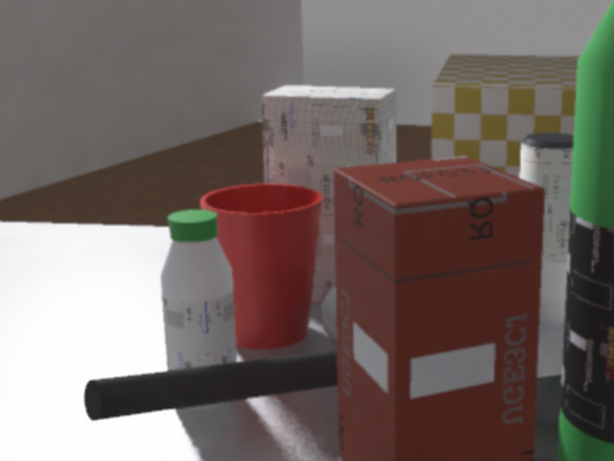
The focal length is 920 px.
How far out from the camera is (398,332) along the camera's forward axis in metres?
0.368

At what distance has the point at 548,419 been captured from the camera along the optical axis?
22.35 inches

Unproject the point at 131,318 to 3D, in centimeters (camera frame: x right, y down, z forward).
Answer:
(-14.0, 7.1, 77.3)

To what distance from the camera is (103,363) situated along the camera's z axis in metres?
0.689

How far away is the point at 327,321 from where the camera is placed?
0.648 m

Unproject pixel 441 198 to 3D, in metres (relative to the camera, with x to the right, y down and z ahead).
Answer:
(0.053, -0.013, 0.360)

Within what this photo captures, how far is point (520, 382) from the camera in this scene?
394 millimetres

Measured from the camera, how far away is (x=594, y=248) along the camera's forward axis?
1.473 feet

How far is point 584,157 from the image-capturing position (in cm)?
44.7

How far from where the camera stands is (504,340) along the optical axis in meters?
0.386

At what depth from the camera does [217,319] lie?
1.971 ft

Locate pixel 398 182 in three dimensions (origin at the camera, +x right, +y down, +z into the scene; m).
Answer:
(0.039, -0.020, 0.387)
